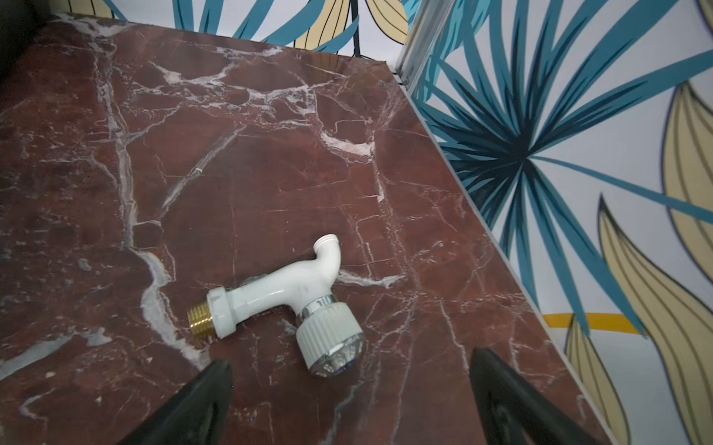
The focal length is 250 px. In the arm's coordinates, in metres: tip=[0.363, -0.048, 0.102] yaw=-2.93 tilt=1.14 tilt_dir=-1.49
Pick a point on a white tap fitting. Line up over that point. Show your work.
White tap fitting: at (298, 286)
Where the gripper would land: (316, 388)
Error right in the image ≈ -0.021 m
Error up in the image ≈ 0.051 m
Image right, in the arm's axes = (cos(yaw), sin(yaw)) = (cos(-2.93), sin(-2.93)) = (-0.978, -0.210)
Image up, in the arm's axes = (-sin(yaw), cos(yaw)) = (0.210, -0.978)
Move = error right × image right + error up × image up = -0.021 × (-0.978, -0.210) + 0.051 × (0.210, -0.978) = (0.031, -0.045) m
Goal = tip + move = (0.363, -0.048) + (0.031, -0.045) = (0.394, -0.093) m
Length of the move = √(0.031² + (-0.045)²) = 0.055 m
Lined up already (within 0.02 m)? 0.055 ≥ 0.02, so no
